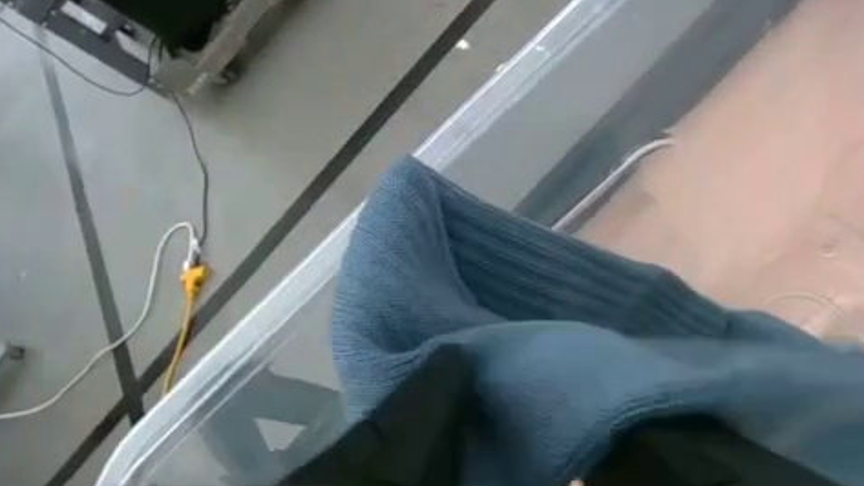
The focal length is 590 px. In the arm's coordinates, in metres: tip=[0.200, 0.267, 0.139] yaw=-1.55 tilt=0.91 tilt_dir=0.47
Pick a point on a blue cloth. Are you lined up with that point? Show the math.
Blue cloth: at (598, 364)
Going straight down, the gripper lands at: (508, 362)
Gap right in the picture ≈ 0.022 m
Gap up in the picture ≈ -0.007 m
Picture right, in the arm's axes = (cos(yaw), sin(yaw)) = (cos(-1.55), sin(-1.55)) = (0.021, -1.000)
Picture up, in the arm's axes = (-sin(yaw), cos(yaw)) = (1.000, 0.021)
Move = gap right × picture right + gap up × picture up = 0.022 × (0.021, -1.000) + (-0.007) × (1.000, 0.021) = (-0.007, -0.022) m
Goal = tip + move = (0.200, 0.267) + (-0.007, -0.022) = (0.193, 0.245) m
Distance to move = √((-0.007)² + (-0.022)²) = 0.023 m
Lined up (within 0.02 m)? 0.023 ≥ 0.02, so no
